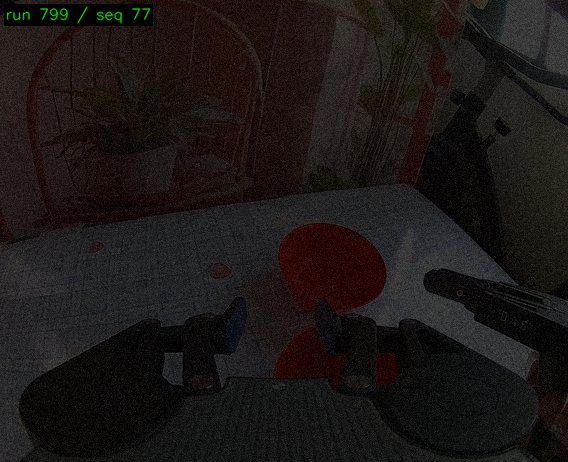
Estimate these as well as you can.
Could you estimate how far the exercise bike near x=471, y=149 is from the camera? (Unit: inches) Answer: 23.4 inches.
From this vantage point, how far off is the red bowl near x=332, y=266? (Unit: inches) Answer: 12.5 inches.
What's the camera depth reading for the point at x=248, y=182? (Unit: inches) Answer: 20.9 inches.
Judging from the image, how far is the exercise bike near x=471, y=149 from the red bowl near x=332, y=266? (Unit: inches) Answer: 25.4 inches.
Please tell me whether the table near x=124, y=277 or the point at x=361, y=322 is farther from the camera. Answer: The table near x=124, y=277.
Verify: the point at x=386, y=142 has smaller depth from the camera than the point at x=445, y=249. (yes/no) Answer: No.
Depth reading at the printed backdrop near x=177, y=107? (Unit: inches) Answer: 14.1 inches.
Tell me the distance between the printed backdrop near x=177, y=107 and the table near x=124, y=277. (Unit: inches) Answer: 10.5 inches.
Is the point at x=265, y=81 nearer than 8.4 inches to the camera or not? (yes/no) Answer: No.
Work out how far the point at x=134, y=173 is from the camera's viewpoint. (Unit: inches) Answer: 15.7 inches.
